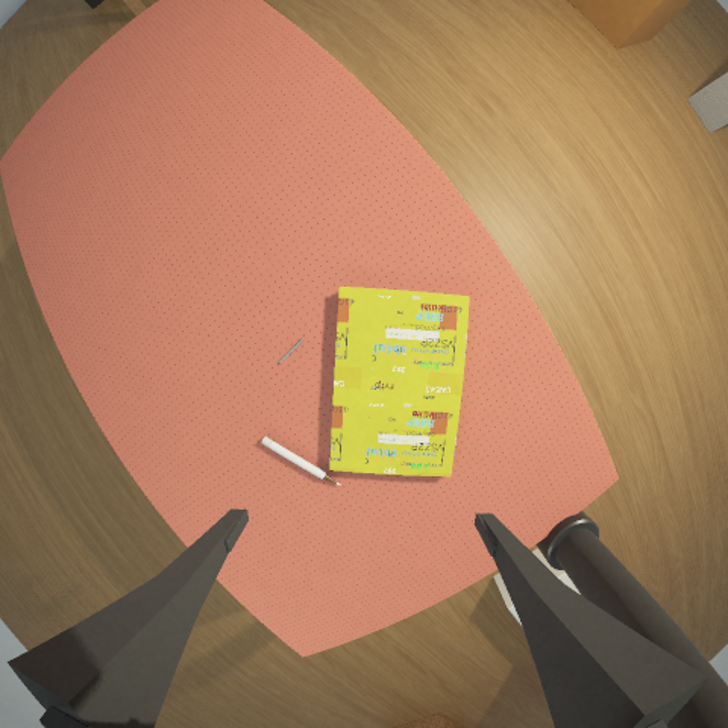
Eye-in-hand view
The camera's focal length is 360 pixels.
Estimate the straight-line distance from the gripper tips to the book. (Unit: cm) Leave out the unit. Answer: 25.7
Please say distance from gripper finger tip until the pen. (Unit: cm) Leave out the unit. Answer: 28.2
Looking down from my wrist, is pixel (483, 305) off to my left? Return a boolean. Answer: false
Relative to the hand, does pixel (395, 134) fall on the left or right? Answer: right
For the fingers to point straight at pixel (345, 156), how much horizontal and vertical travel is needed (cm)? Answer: 2.2 left, 28.6 up
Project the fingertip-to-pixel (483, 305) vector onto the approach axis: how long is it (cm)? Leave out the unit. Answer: 26.6
